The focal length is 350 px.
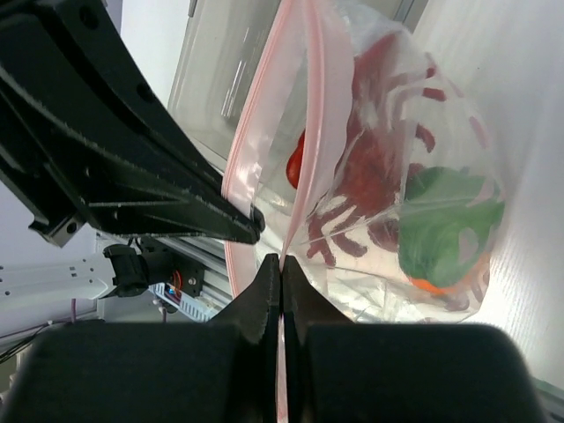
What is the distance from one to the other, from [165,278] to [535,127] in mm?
610

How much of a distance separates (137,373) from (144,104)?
134mm

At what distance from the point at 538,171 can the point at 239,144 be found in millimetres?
325

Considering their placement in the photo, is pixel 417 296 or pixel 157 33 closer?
pixel 417 296

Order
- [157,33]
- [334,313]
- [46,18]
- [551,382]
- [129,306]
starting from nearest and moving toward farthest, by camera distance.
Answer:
[334,313]
[46,18]
[551,382]
[157,33]
[129,306]

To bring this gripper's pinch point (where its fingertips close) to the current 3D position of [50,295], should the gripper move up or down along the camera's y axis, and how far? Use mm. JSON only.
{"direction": "down", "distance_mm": 90}

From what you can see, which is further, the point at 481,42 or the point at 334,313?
the point at 481,42

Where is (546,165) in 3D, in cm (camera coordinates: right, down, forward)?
(25.2, -4.8, 32.9)

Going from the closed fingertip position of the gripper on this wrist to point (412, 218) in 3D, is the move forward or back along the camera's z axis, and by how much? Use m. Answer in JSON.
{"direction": "forward", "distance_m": 0.209}

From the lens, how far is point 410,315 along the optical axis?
397 millimetres

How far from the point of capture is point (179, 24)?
2.059ft

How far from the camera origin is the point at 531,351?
34.6cm

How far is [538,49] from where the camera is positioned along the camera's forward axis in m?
0.327

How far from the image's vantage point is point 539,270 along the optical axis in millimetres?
338

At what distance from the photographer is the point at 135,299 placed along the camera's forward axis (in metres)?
0.787

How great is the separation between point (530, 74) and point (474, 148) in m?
0.082

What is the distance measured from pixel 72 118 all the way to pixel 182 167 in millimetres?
44

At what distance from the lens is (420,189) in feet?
1.187

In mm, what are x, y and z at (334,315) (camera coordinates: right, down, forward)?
(12, 24, 82)

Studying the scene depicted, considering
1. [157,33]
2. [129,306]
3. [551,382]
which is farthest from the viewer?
[129,306]

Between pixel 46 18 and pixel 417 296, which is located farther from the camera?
pixel 417 296

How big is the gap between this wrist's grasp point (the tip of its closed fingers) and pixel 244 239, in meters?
0.023

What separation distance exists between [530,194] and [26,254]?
36.38 inches

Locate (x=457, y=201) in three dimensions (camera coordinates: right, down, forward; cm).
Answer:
(18.2, -1.5, 36.3)

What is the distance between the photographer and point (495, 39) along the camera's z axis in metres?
0.346

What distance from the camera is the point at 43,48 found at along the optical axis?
0.376ft

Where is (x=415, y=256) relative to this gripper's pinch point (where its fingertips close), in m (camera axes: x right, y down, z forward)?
(0.137, 0.023, 0.208)
